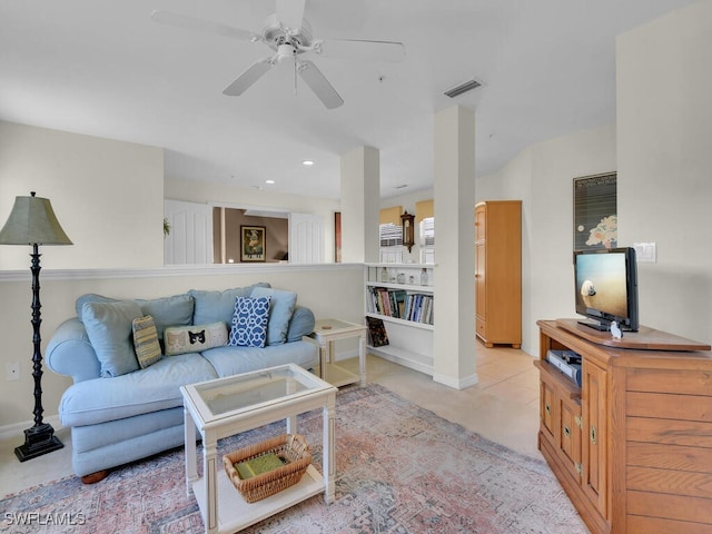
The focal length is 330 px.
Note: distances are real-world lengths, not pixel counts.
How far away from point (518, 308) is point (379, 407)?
8.44 feet

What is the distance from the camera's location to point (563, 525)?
1446 mm

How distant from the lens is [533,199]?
392cm

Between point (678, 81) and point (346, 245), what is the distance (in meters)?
3.26

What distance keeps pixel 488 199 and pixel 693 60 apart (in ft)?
11.6

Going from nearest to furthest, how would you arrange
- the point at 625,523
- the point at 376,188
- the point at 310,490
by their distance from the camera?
the point at 625,523, the point at 310,490, the point at 376,188

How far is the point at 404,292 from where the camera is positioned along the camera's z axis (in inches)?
144

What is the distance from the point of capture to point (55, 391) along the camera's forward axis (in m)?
2.36

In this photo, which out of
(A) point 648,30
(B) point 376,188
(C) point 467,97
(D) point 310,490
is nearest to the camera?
(D) point 310,490

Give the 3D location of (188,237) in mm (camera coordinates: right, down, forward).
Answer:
(-2843, -501, 5609)

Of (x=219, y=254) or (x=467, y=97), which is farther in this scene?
(x=219, y=254)

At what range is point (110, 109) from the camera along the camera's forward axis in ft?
9.69

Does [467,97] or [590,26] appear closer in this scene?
[590,26]

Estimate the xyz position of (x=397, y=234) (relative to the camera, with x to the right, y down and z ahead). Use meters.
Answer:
(0.86, -0.67, 6.78)

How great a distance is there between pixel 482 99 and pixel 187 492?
3409mm

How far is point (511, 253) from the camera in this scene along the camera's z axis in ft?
13.9

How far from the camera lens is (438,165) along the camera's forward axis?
3082mm

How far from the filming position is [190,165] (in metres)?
4.72

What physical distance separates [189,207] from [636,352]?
598 centimetres

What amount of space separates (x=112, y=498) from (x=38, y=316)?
126 centimetres

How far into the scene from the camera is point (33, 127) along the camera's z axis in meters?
3.29

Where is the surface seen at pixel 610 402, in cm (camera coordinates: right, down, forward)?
(98, 52, 127)

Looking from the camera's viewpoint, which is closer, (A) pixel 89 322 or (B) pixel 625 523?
(B) pixel 625 523
